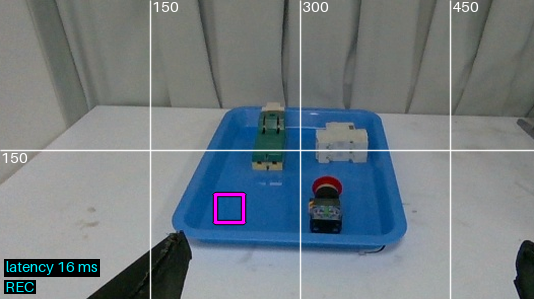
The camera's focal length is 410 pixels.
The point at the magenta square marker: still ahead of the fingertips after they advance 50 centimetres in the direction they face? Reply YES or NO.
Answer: NO
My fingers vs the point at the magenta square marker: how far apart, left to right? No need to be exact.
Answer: 11 centimetres to the left
